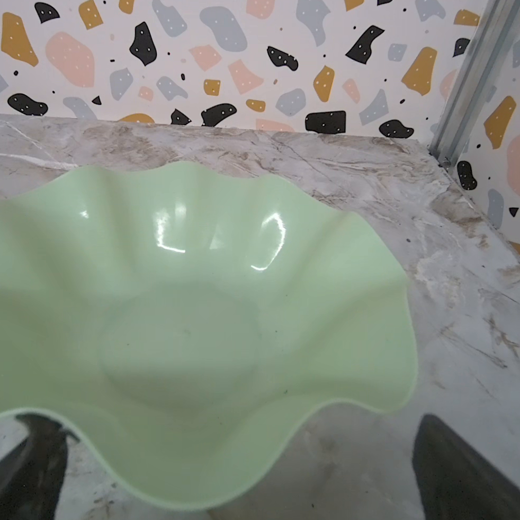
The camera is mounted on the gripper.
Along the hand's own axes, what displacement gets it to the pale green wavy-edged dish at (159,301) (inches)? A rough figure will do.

left 2, down 2 and forward 5

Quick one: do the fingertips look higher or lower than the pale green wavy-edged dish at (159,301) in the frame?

lower

